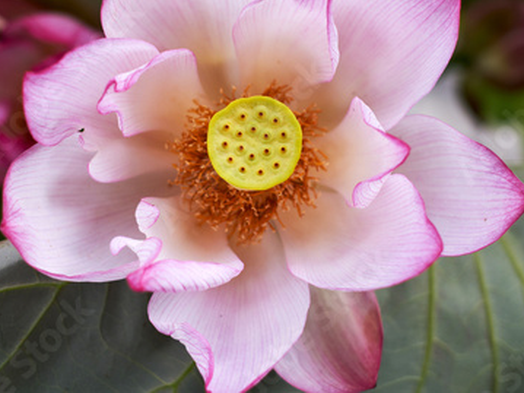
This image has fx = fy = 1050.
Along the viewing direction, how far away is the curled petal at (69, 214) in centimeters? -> Depth: 29.7 cm.
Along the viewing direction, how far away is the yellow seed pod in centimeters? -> Depth: 31.5 cm.
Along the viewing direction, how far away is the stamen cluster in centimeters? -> Depth: 32.5 cm.
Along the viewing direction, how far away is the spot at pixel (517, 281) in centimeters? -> Depth: 35.4 cm.
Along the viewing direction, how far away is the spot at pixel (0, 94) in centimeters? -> Depth: 37.7 cm.
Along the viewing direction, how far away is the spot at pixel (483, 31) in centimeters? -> Depth: 46.8 cm.
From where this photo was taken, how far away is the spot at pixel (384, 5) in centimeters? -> Roughly 28.7 cm.
